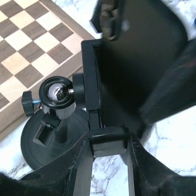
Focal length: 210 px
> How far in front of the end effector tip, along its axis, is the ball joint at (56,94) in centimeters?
2.5cm
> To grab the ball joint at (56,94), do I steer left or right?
Left
